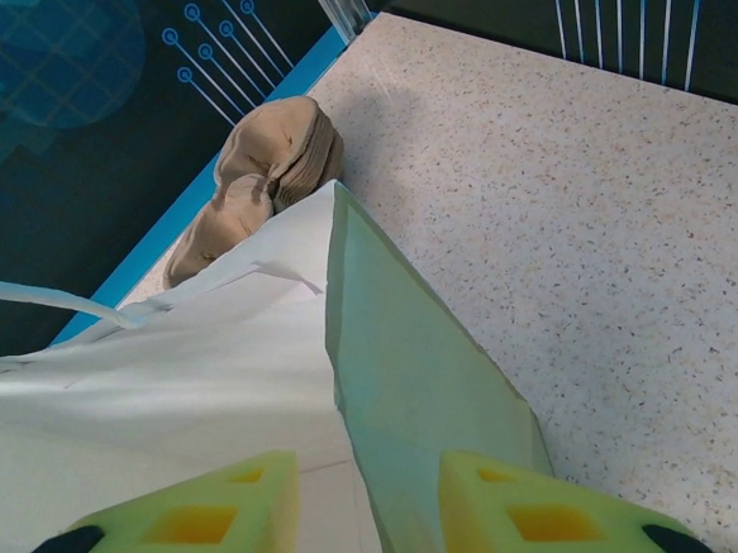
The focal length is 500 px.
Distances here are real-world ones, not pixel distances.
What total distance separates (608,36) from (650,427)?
11.92 inches

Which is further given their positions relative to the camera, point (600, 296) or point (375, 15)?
point (375, 15)

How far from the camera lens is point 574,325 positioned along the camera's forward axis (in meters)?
0.343

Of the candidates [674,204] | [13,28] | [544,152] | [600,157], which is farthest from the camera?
[13,28]

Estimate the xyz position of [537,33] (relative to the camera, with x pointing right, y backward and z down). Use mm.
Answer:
(153, -456, -221)

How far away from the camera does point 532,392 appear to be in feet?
1.099

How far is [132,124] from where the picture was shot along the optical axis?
57.6 centimetres

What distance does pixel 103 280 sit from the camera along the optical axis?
647 mm

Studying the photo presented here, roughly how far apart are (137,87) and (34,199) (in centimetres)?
17.1

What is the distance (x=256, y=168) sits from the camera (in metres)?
0.473

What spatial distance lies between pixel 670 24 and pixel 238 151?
0.360 m

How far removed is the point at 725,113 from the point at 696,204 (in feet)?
0.256

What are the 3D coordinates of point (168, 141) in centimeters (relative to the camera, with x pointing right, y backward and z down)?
(-24.8, -61.3, -16.8)

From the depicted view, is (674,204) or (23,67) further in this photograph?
(23,67)

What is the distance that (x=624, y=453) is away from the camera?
296 millimetres

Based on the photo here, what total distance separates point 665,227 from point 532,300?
10.2 cm

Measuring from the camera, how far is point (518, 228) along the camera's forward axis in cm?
39.6

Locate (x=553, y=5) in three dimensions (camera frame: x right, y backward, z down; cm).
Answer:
(15.3, -41.6, -22.5)

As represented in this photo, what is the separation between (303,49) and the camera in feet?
2.171

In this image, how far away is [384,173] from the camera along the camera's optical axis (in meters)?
0.488

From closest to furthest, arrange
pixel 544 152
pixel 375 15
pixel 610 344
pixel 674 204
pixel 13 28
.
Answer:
pixel 610 344 < pixel 674 204 < pixel 544 152 < pixel 13 28 < pixel 375 15

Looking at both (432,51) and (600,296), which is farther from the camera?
(432,51)

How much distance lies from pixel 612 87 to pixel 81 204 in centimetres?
57.4
